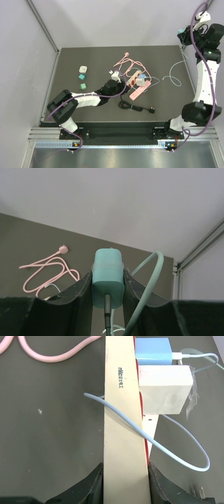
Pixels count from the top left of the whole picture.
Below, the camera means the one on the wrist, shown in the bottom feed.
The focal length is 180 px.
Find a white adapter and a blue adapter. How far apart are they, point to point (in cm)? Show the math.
White adapter: at (165, 388), depth ≈ 18.2 cm
Blue adapter: at (153, 351), depth ≈ 19.8 cm
Gap in the image plane ≈ 4.8 cm
Depth gap = 19.8 − 18.2 = 1.6 cm
Distance = √(gap in the image plane² + depth gap²) = √(4.8² + 1.6²) = 5.1 cm
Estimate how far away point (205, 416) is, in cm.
40.3
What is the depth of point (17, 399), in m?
0.201
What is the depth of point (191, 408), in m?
0.376
